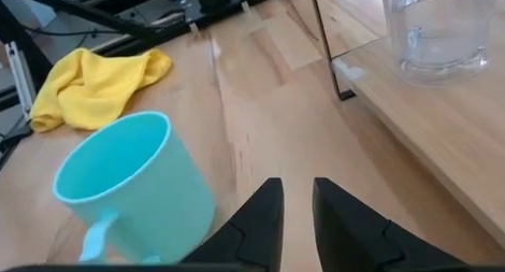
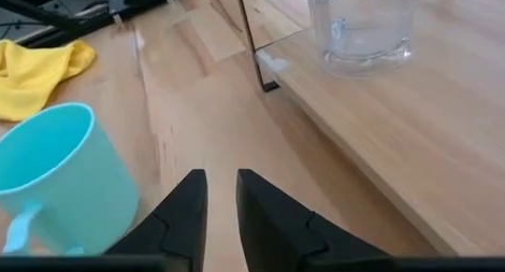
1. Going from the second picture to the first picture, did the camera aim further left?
yes
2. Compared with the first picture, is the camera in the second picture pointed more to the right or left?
right
